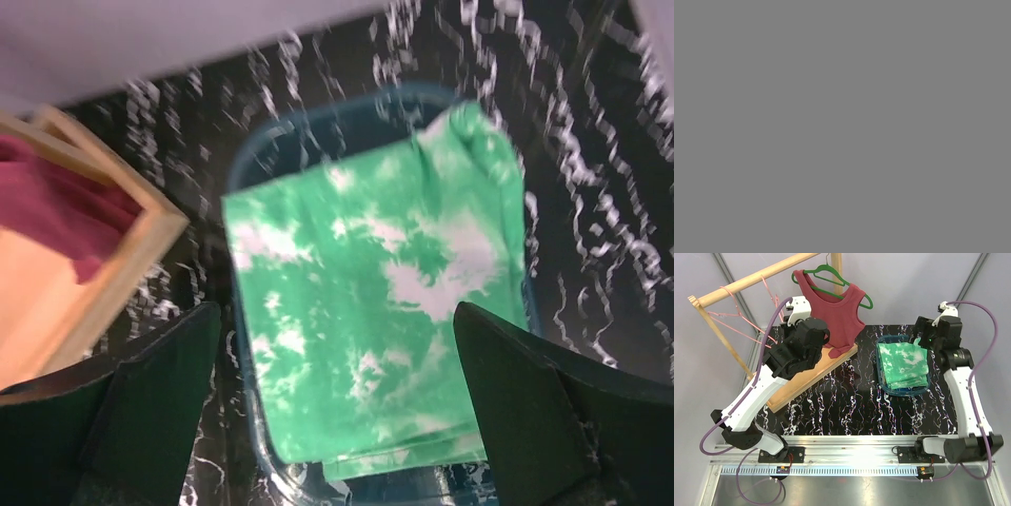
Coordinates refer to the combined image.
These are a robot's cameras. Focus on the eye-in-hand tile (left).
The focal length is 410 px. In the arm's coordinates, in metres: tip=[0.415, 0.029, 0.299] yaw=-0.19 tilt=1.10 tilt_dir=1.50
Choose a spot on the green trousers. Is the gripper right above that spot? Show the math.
Green trousers: at (335, 316)
Going straight down, the gripper lands at: (392, 331)
Offset right in the picture ~ -0.048 m
Offset up in the picture ~ 0.014 m
Picture right, in the arm's axes = (cos(yaw), sin(yaw)) = (cos(-0.19), sin(-0.19)) = (0.982, -0.189)
Picture up, in the arm's axes = (-sin(yaw), cos(yaw)) = (0.189, 0.982)
Move = offset right * picture right + offset up * picture up = -0.048 * (0.982, -0.189) + 0.014 * (0.189, 0.982) = (-0.044, 0.023) m
Goal = tip + move = (0.415, 0.029) + (-0.044, 0.023) = (0.371, 0.052) m
Distance to move = sqrt((-0.044)**2 + 0.023**2) = 0.050 m
Lined up (within 0.02 m)? 0.050 >= 0.02, so no
